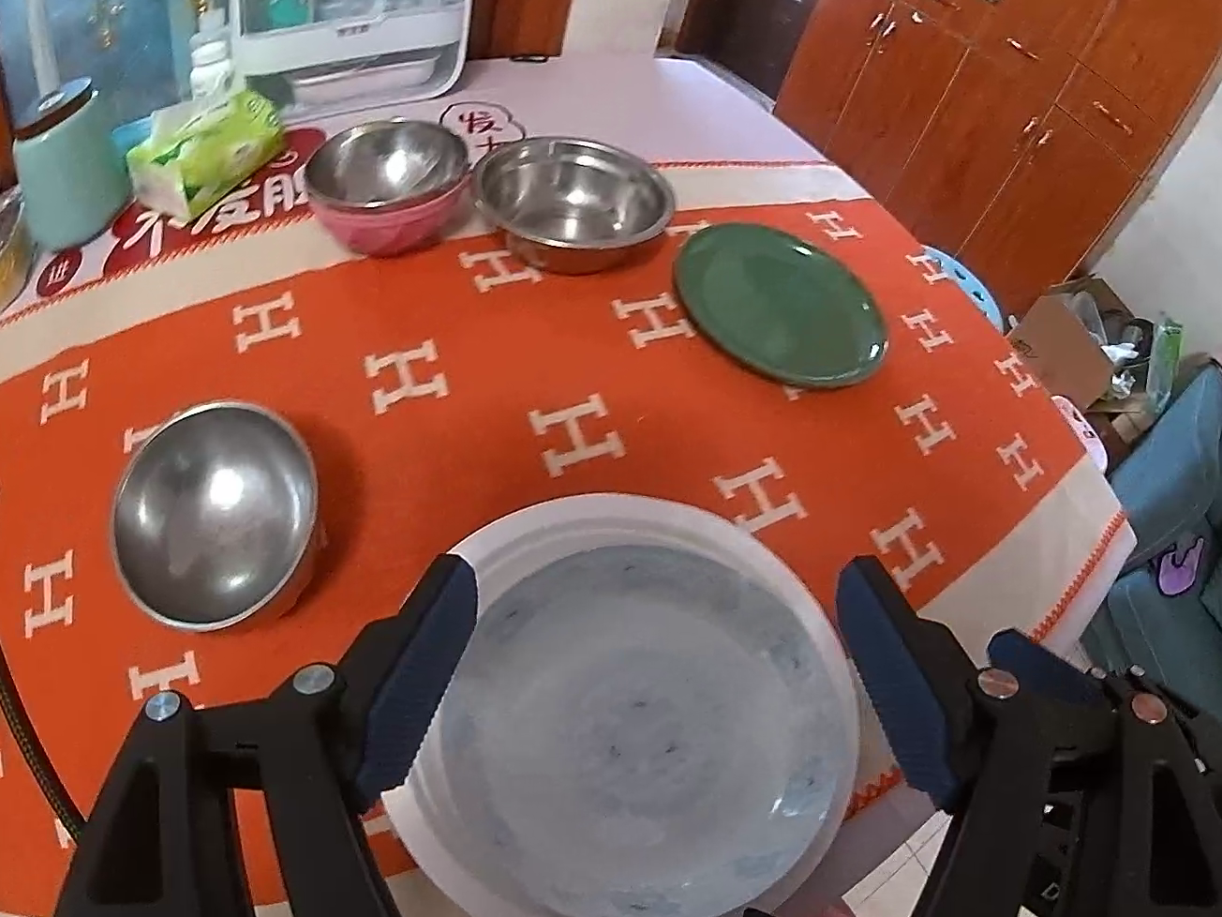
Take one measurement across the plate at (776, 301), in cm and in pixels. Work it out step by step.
Real span: about 17.4 cm
Edge pixels: (678, 255), (883, 357)
Span in the image = sqrt((883 - 678)^2 + (357 - 255)^2) = 229 px
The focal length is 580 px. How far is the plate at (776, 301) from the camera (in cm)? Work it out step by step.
Distance from the camera = focal length * real span / span in the image = 580 * 17.4 / 229 = 44.1 cm
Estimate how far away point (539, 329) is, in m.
0.371
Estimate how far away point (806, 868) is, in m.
0.196
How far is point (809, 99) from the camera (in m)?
2.012
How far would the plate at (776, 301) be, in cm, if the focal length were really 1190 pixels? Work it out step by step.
Distance from the camera = focal length * real span / span in the image = 1190 * 17.4 / 229 = 90.4 cm
